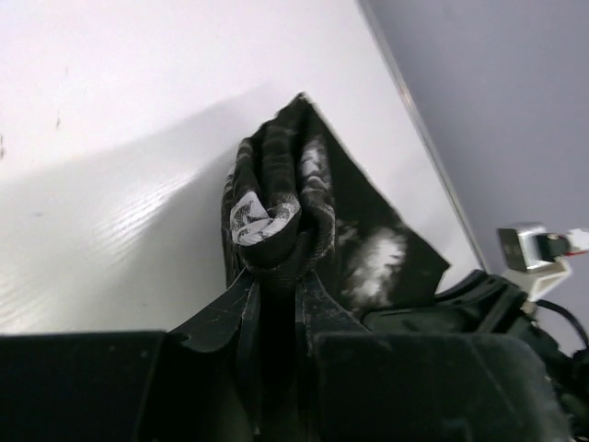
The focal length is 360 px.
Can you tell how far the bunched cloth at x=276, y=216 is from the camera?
5.0 inches
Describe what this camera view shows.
A dark cloth with pale, blotchy markings is bunched up between the black jaws of a gripper, above a shiny white surface. A grey area lies past the edge of that surface on the right. Some blurry black and metallic hardware with a cable is at the lower right.
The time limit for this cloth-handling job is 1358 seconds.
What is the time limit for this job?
The time limit is 1358 seconds.
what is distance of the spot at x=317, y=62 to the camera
17.0 inches
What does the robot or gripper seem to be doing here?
It seems to be handling a dark patterned cloth, perhaps to fold or move it.
